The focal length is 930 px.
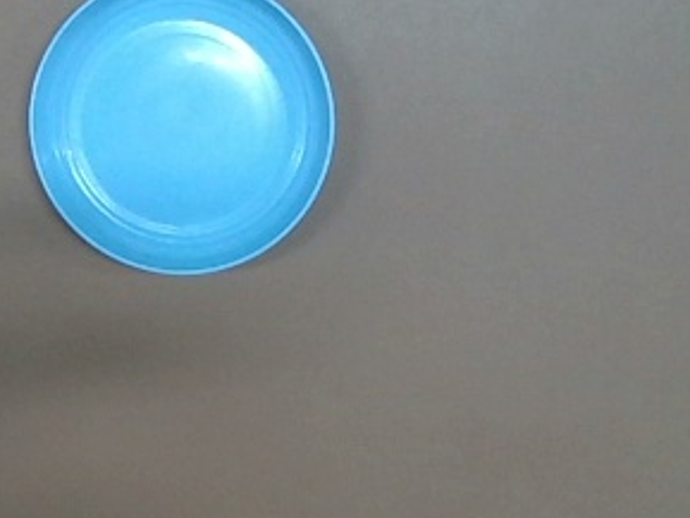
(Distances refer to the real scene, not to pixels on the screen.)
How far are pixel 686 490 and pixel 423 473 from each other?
7.43 inches

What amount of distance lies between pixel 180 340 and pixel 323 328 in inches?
3.94

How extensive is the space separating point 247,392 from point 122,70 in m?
0.239

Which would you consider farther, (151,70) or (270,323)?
(270,323)

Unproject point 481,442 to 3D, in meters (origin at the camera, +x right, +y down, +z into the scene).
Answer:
(0.094, 0.130, 0.677)

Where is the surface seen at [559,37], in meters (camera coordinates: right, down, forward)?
(0.138, -0.145, 0.620)

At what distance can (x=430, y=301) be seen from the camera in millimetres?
651

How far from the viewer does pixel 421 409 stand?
667 mm

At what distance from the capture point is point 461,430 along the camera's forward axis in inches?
26.52

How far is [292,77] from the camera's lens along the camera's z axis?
599 millimetres

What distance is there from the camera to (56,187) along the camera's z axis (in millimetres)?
587

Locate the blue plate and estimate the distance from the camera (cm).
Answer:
[180,118], 60.2 cm

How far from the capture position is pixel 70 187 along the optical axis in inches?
23.42

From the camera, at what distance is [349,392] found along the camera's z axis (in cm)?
65.9

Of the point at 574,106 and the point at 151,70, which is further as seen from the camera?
the point at 574,106

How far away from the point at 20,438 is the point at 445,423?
11.91 inches

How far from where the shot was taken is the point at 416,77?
0.617 meters

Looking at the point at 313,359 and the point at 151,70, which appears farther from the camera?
the point at 313,359
